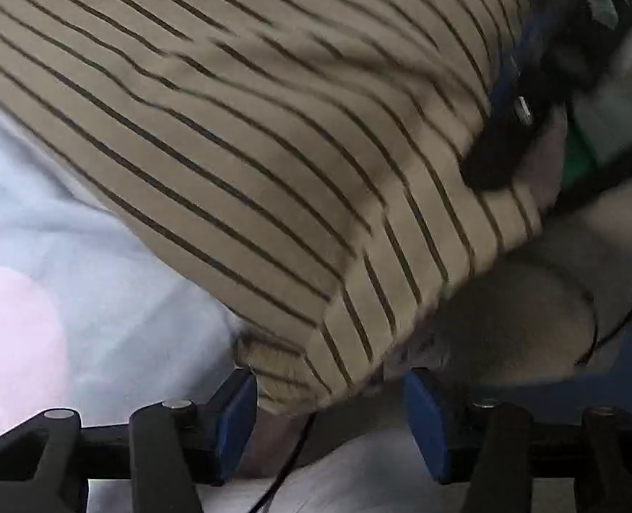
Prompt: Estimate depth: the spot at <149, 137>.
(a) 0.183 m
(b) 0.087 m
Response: (a) 0.183 m

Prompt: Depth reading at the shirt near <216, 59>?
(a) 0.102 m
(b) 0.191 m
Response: (b) 0.191 m

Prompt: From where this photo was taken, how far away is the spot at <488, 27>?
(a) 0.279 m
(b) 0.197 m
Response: (b) 0.197 m

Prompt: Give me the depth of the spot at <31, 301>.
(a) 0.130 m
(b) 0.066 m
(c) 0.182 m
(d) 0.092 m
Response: (c) 0.182 m

